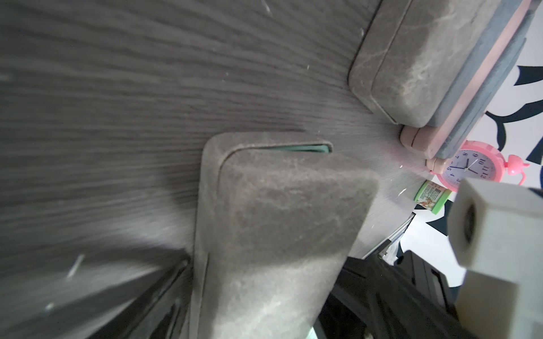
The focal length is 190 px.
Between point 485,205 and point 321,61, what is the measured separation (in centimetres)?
8.3

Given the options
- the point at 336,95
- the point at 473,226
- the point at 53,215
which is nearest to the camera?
the point at 53,215

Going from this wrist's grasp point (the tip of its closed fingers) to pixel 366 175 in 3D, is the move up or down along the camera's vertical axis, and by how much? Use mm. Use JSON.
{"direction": "up", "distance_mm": 46}

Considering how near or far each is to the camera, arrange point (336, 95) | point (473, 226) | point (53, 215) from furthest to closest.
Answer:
point (336, 95)
point (473, 226)
point (53, 215)

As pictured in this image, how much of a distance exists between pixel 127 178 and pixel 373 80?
109mm

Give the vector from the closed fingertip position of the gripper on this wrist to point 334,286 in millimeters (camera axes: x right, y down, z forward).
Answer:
(33, 15, 12)

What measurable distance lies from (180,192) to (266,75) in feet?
0.18

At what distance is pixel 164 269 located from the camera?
0.09 metres

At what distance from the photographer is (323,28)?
0.08m

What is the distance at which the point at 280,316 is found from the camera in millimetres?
89

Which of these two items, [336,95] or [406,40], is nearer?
[406,40]

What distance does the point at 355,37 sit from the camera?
9.4 cm

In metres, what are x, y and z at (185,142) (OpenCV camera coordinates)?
(-0.031, -0.007, 0.066)

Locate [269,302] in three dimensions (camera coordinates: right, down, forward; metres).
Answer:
(-0.003, 0.055, 0.080)

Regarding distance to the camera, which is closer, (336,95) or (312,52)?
(312,52)

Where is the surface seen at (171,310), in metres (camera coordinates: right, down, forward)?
(-0.046, 0.061, 0.083)

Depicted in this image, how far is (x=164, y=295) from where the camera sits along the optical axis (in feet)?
0.25

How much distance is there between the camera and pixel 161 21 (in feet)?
0.16

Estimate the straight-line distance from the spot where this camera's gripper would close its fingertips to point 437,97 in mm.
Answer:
129

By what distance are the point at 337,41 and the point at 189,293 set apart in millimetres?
135

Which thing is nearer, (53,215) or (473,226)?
(53,215)

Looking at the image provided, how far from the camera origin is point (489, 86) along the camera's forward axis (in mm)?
221

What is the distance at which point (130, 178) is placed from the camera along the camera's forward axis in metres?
0.06

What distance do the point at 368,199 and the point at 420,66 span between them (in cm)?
5.8

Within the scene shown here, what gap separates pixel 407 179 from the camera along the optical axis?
0.33m

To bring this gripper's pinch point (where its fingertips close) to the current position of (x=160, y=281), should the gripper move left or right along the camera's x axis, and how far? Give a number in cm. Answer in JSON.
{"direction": "left", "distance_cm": 4.7}
